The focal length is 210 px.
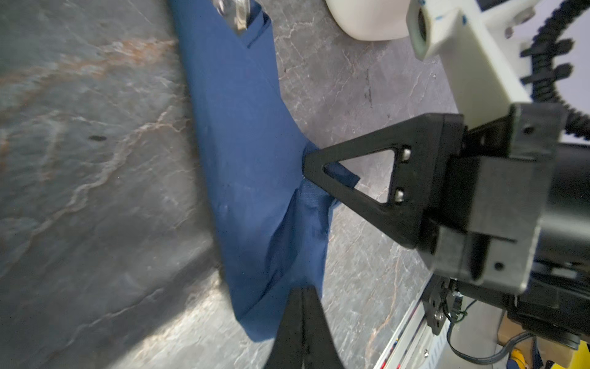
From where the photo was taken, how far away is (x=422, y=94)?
0.274 m

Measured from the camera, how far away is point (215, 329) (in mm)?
119

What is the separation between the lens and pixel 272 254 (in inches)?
5.04

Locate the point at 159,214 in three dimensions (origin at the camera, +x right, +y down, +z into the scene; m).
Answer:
(-0.069, 0.015, 0.103)

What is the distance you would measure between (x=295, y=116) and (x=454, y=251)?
11.8 cm

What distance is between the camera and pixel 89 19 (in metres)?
0.088

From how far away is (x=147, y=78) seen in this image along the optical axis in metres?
0.099

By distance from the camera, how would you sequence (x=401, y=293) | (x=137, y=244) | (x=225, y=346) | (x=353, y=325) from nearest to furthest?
(x=137, y=244)
(x=225, y=346)
(x=353, y=325)
(x=401, y=293)

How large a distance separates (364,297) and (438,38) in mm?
200

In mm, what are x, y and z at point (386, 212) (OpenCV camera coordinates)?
(49, 16, 115)

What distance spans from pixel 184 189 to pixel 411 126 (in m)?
0.121

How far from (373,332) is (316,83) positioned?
231 millimetres

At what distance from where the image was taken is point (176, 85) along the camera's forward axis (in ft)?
0.350

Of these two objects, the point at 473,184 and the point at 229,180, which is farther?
the point at 229,180

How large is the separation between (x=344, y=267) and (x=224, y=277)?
0.353 ft

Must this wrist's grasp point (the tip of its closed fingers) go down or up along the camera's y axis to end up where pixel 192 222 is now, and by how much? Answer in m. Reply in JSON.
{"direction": "up", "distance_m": 0.030}

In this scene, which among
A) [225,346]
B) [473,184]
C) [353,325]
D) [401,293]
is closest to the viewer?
[473,184]

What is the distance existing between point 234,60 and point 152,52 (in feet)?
0.126

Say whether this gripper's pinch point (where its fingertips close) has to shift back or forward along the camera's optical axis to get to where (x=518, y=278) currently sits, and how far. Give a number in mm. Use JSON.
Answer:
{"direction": "back", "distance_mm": 23}

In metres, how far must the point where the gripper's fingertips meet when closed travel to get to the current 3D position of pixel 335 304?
0.102

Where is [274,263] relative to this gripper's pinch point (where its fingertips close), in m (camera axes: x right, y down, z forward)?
(-0.014, -0.004, 0.033)

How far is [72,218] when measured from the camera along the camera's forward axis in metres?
0.085

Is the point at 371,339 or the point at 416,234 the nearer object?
the point at 416,234

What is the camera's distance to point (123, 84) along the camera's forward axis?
0.095 m

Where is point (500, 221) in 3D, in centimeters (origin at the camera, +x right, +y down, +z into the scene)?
(7.1, 1.3, 7.3)

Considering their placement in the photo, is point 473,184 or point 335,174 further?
point 335,174

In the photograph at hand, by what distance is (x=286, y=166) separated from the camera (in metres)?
0.136
